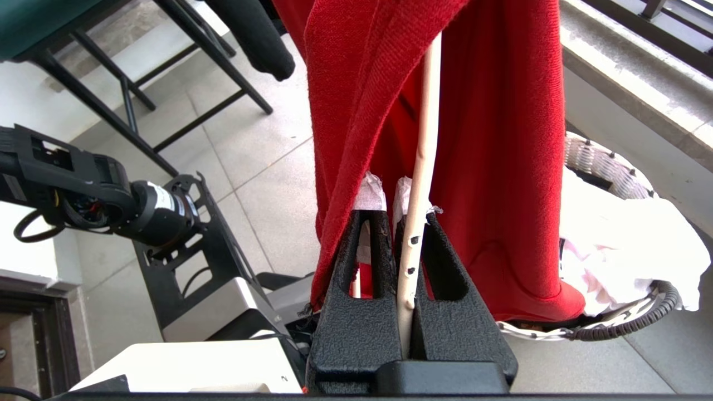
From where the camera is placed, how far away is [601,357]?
762 mm

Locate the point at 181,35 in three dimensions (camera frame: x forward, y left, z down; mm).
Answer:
(1383, 685, -641)

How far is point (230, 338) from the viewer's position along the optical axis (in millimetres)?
493

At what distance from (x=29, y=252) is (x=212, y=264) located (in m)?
1.028

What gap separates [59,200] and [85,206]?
3.7 centimetres

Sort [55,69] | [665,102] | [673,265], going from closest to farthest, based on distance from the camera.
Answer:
[673,265]
[665,102]
[55,69]

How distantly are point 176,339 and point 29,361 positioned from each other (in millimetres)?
1035

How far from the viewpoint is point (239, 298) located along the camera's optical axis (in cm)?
50.7

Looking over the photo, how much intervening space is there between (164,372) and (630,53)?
3.002 ft

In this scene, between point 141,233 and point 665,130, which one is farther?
point 665,130

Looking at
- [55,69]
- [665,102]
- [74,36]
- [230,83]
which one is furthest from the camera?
[230,83]

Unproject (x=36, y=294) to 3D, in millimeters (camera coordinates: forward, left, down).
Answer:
(1150, 1041, 303)

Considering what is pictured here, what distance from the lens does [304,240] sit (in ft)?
3.496

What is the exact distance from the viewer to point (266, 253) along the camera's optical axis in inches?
42.77

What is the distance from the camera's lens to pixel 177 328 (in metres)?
0.514

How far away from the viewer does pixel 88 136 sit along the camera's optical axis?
1514mm

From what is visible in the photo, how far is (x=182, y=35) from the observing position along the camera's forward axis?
4.536ft

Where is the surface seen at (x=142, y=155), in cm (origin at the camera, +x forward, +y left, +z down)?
(139.3, 83.9, -18.0)

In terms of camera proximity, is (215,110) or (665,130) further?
(215,110)

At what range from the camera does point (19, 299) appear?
44.38 inches

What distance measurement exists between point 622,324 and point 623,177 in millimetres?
263

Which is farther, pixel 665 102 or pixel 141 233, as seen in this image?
pixel 665 102

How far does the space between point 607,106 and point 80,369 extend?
158.4 cm
